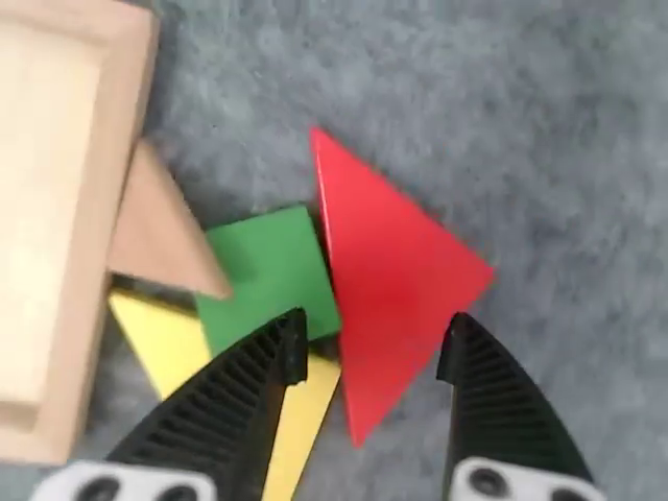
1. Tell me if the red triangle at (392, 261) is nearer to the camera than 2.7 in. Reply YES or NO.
NO
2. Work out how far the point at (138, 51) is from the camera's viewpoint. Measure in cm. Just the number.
11.7
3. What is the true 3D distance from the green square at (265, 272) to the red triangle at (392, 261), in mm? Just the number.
36
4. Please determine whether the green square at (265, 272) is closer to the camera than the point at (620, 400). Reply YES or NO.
YES
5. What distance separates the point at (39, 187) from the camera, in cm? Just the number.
12.4
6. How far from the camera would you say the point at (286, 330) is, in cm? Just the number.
11.5
